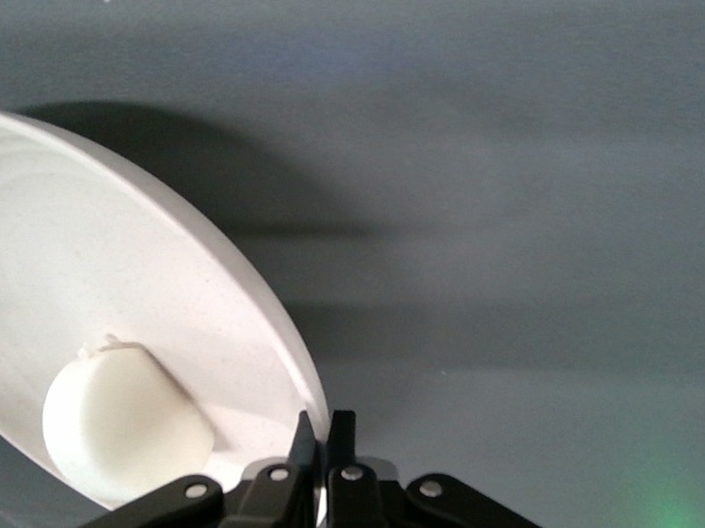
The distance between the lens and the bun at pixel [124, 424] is 18 cm.
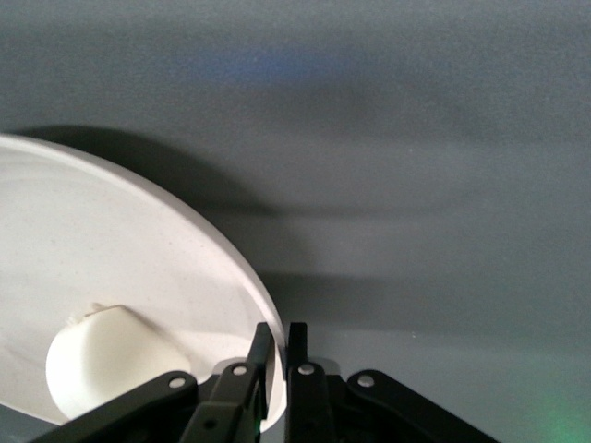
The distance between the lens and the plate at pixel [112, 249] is 15 cm.
